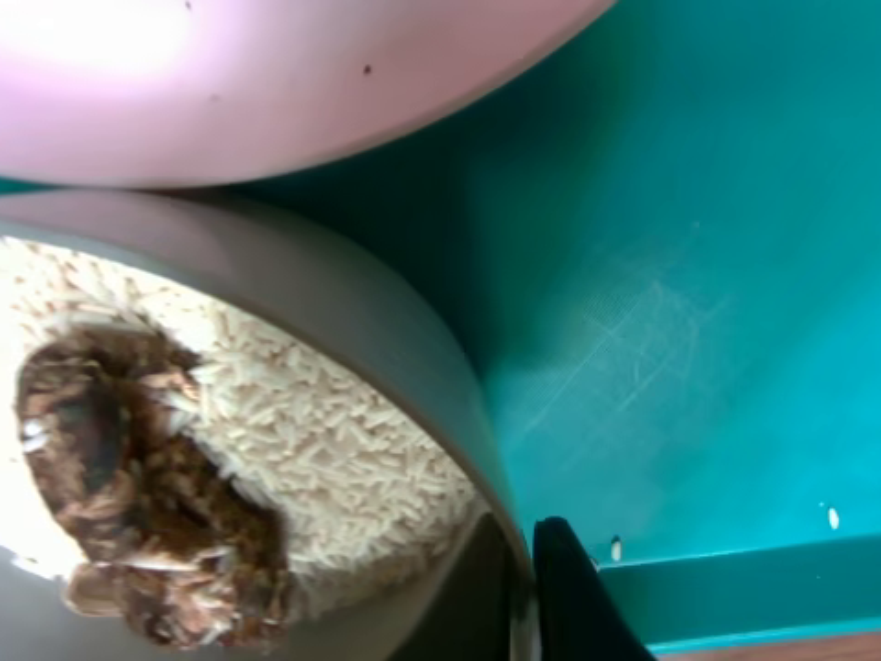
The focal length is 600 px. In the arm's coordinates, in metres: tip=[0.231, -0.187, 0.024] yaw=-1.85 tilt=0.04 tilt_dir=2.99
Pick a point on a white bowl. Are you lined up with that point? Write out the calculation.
White bowl: at (105, 92)
Where the gripper would land: (520, 416)
Offset right in the picture: about -0.055 m
Offset up in the picture: about 0.065 m
Picture right, in the arm's axes = (cos(yaw), sin(yaw)) = (cos(-1.85), sin(-1.85)) = (-0.276, -0.961)
Picture up, in the arm's axes = (-sin(yaw), cos(yaw)) = (0.961, -0.276)
Move = offset right * picture right + offset up * picture up = -0.055 * (-0.276, -0.961) + 0.065 * (0.961, -0.276) = (0.078, 0.035) m
Target = tip + move = (0.231, -0.187) + (0.078, 0.035) = (0.309, -0.152) m
Length of the move = sqrt(0.078^2 + 0.035^2) = 0.085 m
Lined up (within 0.02 m)? 0.085 >= 0.02, so no
